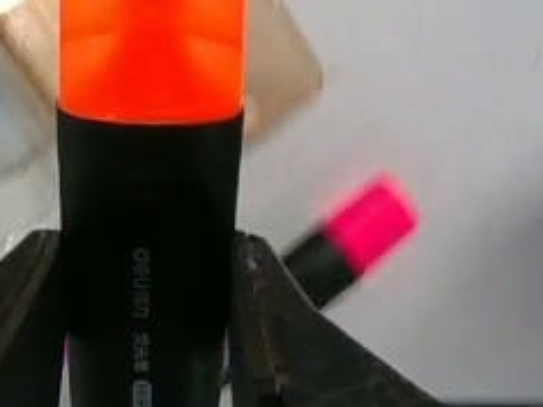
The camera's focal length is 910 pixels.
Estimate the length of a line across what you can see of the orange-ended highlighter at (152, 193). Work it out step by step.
True span ≈ 2.5 cm
Endpoints: (60, 192), (235, 194)
Span in the image = sqrt((235 - 60)^2 + (194 - 192)^2) = 175 px
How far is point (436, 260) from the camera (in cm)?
37.0
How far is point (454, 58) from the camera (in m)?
0.372
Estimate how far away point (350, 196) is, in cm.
36.1
